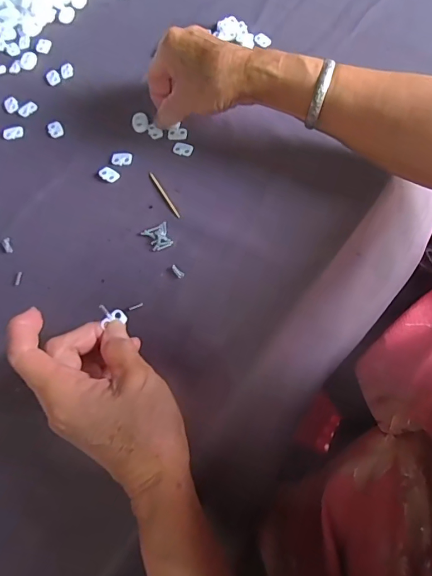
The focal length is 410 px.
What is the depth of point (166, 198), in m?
0.379
